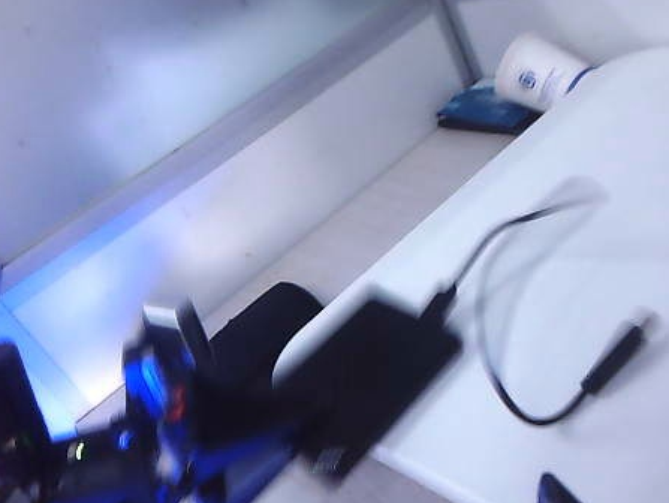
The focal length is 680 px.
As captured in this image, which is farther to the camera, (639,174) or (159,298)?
(159,298)

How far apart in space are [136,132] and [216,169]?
8.6 centimetres

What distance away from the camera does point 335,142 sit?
2.532ft

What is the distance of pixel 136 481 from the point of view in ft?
1.150

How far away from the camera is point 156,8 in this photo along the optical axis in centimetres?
64.7

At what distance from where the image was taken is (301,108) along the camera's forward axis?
0.740 metres

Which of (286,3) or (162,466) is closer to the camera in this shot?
(162,466)

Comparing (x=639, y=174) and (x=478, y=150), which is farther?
(x=478, y=150)

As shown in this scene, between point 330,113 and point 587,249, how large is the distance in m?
0.391

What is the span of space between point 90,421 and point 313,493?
296 millimetres

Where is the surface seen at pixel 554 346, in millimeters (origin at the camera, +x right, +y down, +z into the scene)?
(125, 54, 389)

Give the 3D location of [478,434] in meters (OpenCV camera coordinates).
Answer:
(0.076, 0.097, 0.366)

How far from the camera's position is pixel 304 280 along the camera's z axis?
27.31 inches

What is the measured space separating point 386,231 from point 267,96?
193mm

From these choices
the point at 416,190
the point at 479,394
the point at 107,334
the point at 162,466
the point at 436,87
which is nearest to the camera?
the point at 162,466

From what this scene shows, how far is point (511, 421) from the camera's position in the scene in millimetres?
362

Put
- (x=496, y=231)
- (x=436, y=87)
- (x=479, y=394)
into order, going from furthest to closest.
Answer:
1. (x=436, y=87)
2. (x=496, y=231)
3. (x=479, y=394)

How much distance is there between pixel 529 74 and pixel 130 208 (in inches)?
16.54

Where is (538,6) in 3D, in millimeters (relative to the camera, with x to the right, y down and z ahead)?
(216, -260, 710)

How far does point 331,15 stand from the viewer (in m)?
0.752

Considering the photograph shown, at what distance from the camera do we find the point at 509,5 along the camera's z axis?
0.740m

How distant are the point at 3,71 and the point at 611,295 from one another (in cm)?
51.8

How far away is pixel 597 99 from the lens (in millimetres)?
597
